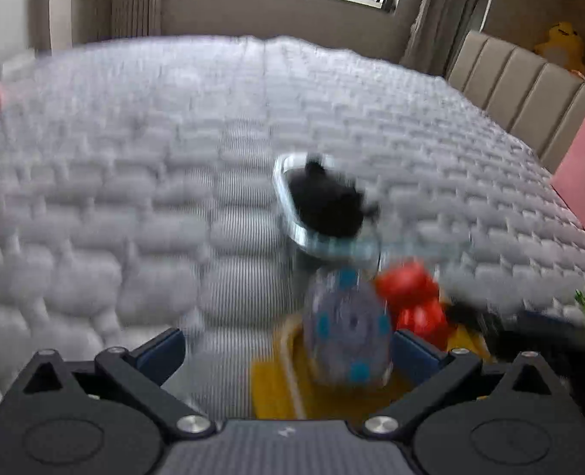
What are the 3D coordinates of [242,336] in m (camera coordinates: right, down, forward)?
(-0.037, 0.073, 0.226)

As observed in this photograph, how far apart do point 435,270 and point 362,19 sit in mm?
2090

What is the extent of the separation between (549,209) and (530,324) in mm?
574

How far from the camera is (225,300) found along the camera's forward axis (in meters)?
0.25

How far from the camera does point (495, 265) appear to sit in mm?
341

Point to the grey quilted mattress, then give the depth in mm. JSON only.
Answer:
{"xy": [157, 181], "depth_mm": 349}

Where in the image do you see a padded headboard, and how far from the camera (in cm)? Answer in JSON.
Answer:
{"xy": [514, 92], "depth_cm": 88.4}

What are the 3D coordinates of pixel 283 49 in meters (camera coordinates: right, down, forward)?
(-0.030, -0.687, 1.020)

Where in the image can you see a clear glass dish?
(321, 241)

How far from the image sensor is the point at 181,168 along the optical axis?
1.232ft

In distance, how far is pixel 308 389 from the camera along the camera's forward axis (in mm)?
200

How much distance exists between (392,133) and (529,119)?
70.7 cm

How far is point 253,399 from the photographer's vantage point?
182mm

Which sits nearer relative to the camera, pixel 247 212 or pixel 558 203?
pixel 247 212

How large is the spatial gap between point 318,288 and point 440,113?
2.551ft

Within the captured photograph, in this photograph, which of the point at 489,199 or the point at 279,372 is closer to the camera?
the point at 279,372

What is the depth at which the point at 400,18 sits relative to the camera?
1.72 metres

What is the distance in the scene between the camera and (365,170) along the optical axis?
1.450 feet

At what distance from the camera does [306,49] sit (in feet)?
3.52

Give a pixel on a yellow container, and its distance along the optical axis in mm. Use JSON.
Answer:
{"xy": [278, 388], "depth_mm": 196}

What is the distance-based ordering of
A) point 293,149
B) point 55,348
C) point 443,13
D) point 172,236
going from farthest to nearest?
point 443,13, point 293,149, point 172,236, point 55,348
